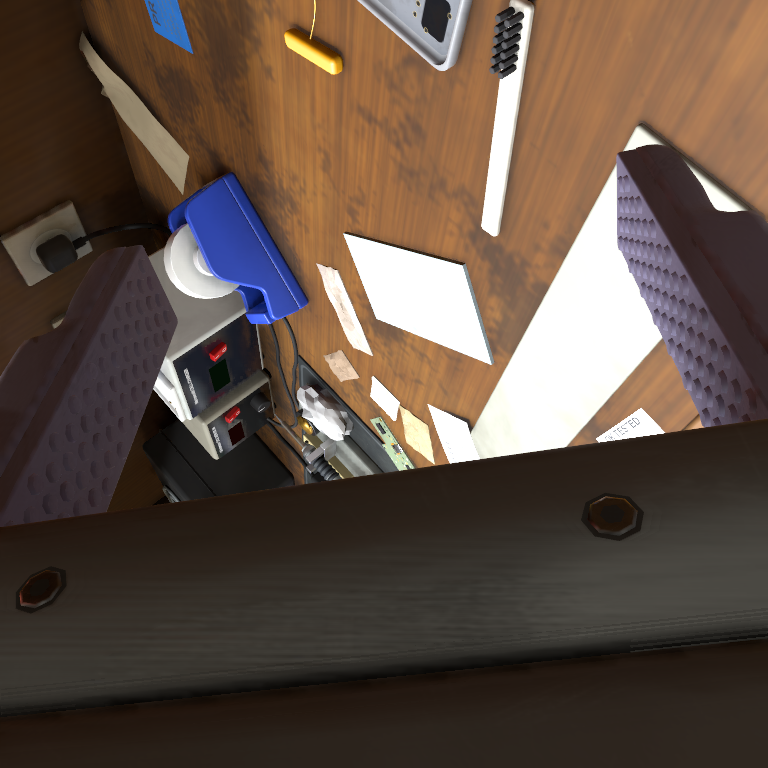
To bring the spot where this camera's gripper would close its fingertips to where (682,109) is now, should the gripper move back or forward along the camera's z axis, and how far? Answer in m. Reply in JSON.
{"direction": "forward", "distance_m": 0.117}

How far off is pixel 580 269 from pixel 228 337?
49.0cm

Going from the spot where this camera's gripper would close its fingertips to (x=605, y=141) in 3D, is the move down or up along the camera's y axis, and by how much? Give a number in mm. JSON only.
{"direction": "up", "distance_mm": 71}

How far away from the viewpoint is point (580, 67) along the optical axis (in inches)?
11.43

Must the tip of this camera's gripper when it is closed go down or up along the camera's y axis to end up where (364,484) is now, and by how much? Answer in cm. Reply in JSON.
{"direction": "down", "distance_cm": 3.8}

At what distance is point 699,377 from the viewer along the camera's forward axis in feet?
0.350

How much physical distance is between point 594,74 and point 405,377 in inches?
13.31

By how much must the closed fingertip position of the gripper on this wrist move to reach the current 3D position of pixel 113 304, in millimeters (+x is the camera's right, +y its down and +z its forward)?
(-48, 14, -16)

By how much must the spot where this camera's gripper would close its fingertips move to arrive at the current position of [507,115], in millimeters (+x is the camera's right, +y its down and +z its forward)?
(56, -91, 179)

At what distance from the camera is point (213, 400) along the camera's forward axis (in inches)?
33.44

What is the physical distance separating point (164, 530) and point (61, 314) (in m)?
0.942

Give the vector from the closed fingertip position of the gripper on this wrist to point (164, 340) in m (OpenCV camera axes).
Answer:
(-0.045, 0.020, 0.003)

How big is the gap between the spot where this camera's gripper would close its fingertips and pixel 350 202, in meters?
0.359

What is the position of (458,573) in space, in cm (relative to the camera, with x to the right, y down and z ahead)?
(0.6, 1.5, 5.9)

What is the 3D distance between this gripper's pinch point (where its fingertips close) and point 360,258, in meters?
0.382

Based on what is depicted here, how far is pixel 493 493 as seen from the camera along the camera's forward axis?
2.52 inches

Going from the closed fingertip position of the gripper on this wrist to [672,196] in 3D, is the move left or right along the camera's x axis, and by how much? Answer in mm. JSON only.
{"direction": "right", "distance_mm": 48}

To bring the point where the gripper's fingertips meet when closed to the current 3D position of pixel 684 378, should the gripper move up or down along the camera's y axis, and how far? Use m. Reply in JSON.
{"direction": "down", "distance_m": 0.028}

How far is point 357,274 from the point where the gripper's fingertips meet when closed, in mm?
407

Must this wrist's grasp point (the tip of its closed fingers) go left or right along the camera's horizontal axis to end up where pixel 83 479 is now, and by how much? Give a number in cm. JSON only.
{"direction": "left", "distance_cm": 4.6}
